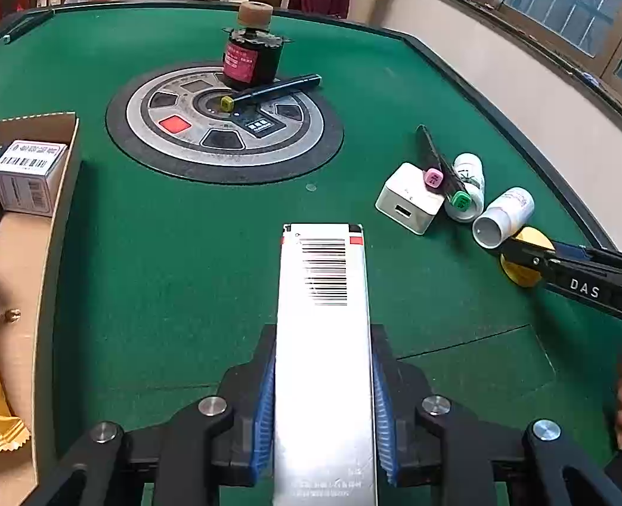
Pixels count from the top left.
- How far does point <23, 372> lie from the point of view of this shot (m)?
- 0.132 meters.
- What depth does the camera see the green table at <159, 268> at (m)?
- 0.197 meters.
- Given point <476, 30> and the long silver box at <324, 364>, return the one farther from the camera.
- Point <476, 30>.
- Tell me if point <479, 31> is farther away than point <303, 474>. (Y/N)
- Y.
